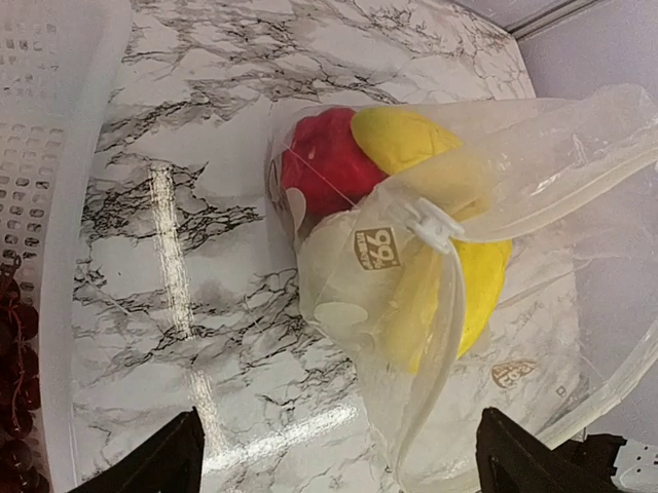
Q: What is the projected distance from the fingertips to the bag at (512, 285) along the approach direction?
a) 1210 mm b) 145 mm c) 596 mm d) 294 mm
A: d
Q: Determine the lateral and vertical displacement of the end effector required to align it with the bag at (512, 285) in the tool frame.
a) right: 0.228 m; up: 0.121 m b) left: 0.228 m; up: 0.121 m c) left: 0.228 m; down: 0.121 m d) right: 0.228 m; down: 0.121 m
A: d
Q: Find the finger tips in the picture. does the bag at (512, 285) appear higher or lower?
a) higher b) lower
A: a
